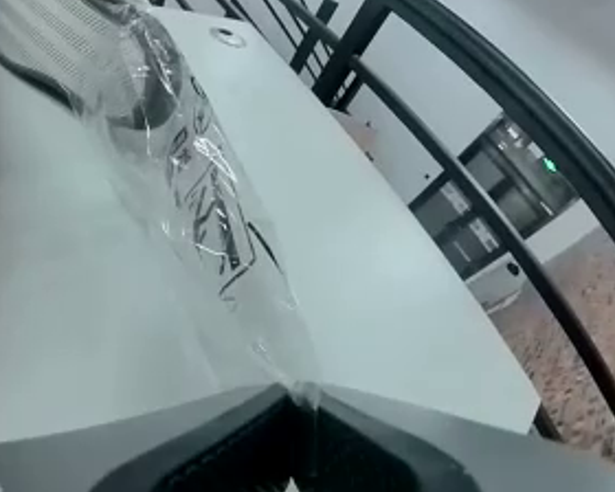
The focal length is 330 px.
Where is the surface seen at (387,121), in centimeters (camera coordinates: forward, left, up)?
(509.3, -132.4, 201.5)

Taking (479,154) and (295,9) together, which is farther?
(479,154)

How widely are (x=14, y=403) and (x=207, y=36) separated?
53.8 cm

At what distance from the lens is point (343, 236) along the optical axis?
337mm

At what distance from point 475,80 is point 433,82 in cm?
477.6

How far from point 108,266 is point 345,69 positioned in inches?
31.82

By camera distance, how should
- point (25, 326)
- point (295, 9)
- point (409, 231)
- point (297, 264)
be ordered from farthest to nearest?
point (295, 9), point (409, 231), point (297, 264), point (25, 326)

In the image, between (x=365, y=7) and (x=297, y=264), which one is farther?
(x=365, y=7)

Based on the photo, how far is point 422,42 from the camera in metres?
4.350

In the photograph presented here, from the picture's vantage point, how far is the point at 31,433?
0.428 ft

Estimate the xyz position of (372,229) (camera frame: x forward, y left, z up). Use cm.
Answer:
(36.5, -7.3, 1.8)

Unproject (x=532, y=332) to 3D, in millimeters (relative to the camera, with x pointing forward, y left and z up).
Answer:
(2685, -2058, -816)

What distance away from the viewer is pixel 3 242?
170 mm

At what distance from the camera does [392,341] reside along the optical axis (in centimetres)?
28.7

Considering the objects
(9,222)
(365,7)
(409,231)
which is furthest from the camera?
(365,7)

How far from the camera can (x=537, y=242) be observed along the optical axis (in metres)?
4.758

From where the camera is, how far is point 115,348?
0.588ft

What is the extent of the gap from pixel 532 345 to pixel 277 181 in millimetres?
2966

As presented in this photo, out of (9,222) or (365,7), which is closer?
(9,222)

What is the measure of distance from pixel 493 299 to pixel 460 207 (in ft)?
5.347

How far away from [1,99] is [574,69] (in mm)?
5652

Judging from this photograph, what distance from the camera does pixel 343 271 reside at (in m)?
0.308

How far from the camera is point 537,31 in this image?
3.620 meters
